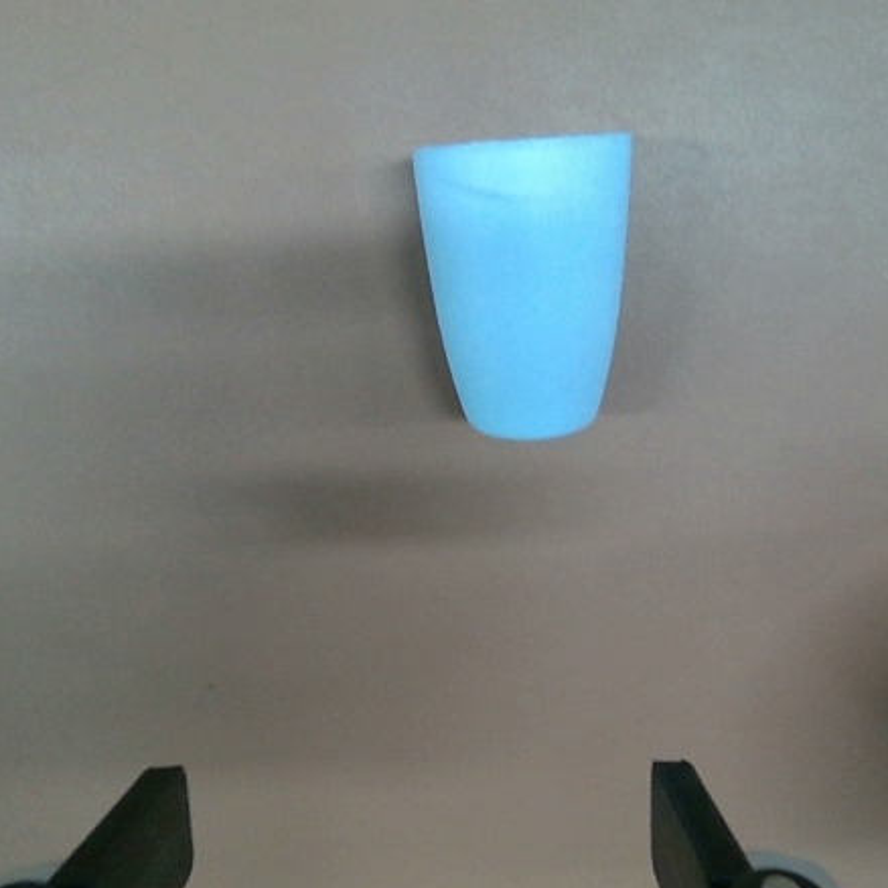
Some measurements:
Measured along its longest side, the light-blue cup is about 10.3 cm.
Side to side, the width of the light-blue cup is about 6.6 cm.
